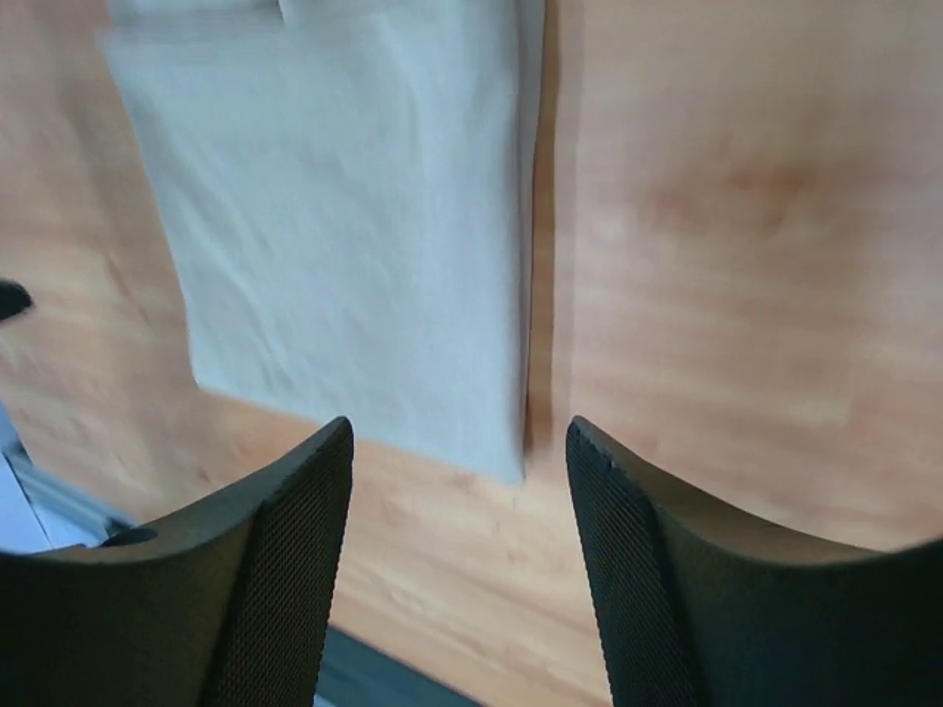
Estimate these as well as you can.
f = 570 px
<question>how far is the hand from the cloth near 339,155 at the finger tips
(A) 6.4 inches
(B) 11.5 inches</question>
<answer>A</answer>
